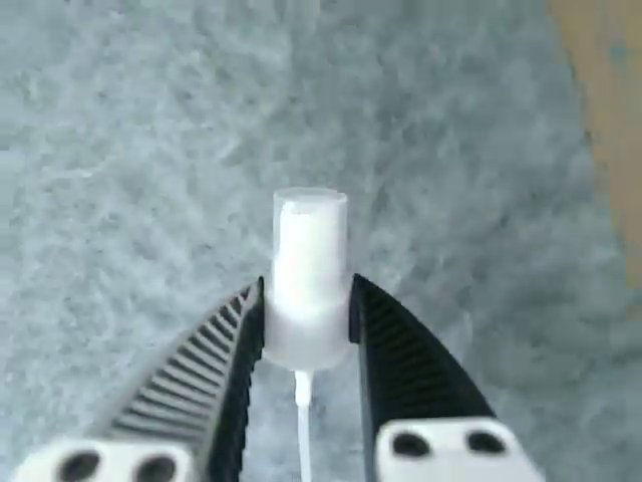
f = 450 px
Question: the camera and the dip tube seen at column 302, row 421 less than 7.9 cm apart?
Answer: no

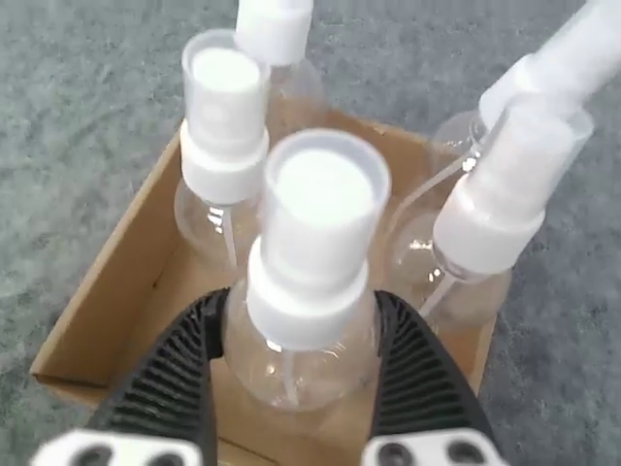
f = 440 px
Question: the camera and point column 487, row 68 less than 13 cm apart?
Answer: no

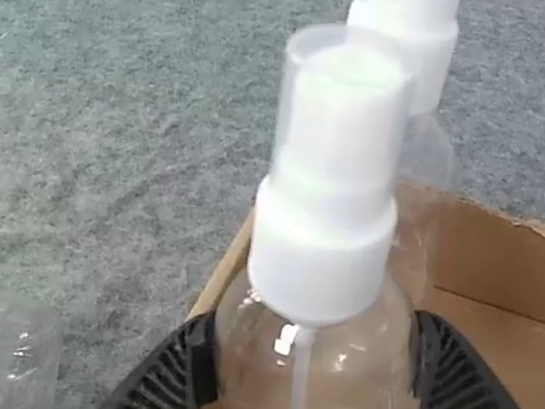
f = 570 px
Question: the camera and point column 4, row 175 less than 10 cm apart?
Answer: no

